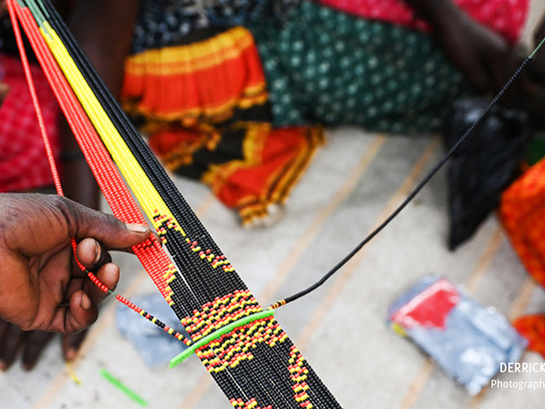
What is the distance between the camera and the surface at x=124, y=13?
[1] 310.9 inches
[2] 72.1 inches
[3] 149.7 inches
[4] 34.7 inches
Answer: [4] 34.7 inches
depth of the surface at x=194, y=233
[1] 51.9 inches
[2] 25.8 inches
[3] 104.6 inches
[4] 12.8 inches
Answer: [2] 25.8 inches
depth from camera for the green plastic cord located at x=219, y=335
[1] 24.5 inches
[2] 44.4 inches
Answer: [1] 24.5 inches
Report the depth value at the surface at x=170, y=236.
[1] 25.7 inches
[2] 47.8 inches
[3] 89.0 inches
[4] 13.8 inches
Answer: [1] 25.7 inches
